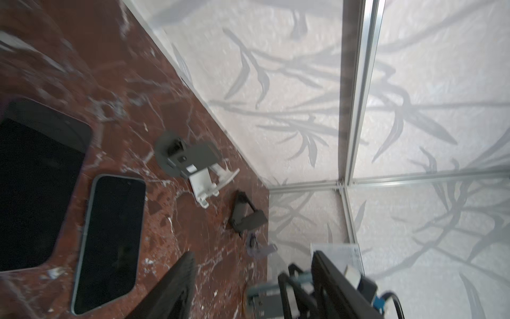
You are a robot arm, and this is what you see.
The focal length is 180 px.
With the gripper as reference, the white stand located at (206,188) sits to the left.
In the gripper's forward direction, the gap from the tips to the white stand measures twelve inches.
